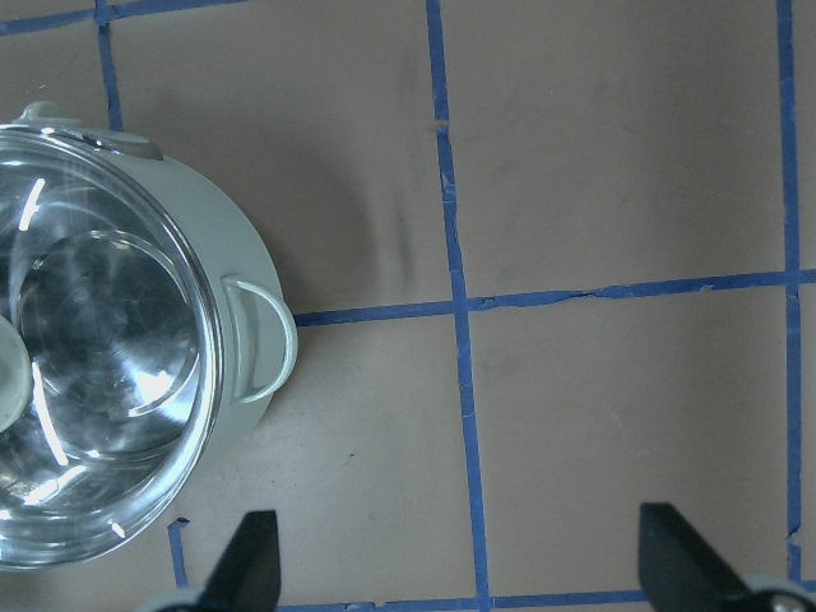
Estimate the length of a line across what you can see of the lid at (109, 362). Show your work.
Real span ~ 22.0 cm
Opposite edges: (109, 165), (109, 548)
Span in the image = 548 - 165 = 383 px
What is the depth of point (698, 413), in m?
0.43
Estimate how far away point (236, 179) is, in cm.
43.6
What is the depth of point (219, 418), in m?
0.33
